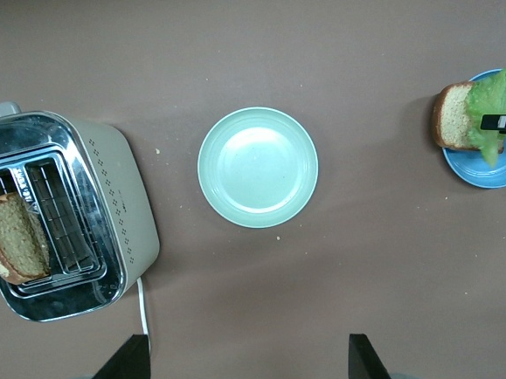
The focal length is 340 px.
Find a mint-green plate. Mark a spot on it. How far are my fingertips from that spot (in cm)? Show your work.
Where the fingertips would meet: at (250, 341), depth ≈ 16.4 cm
Mint-green plate: at (258, 157), depth ≈ 57.5 cm
Ahead = object depth − fingertip depth = 57.5 − 16.4 = 41.1 cm
Right of the fingertips ≈ -1.3 cm
Down from the fingertips ≈ -15.7 cm
Distance = √(ahead² + right² + down²) = √(41.1² + (-1.3)² + (-15.7)²) = 44.0 cm
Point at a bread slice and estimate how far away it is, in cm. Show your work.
Position in the image: (19, 252)
Edge pixels: (19, 196), (19, 283)
Apparent size = 283 − 196 = 87 px
True size ≈ 10.5 cm
Depth = focal length × true size ÷ apparent size = 340 × 10.5 ÷ 87 = 41.0 cm
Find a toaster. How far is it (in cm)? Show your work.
Position in the image: (72, 168)
Edge pixels: (72, 118), (76, 314)
Apparent size = √((76 − 72)² + (314 − 118)²) = 196 px
True size ≈ 24.1 cm
Depth = focal length × true size ÷ apparent size = 340 × 24.1 ÷ 196 = 41.8 cm
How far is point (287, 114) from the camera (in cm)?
57.2
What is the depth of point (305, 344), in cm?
64.4
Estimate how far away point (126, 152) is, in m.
0.53
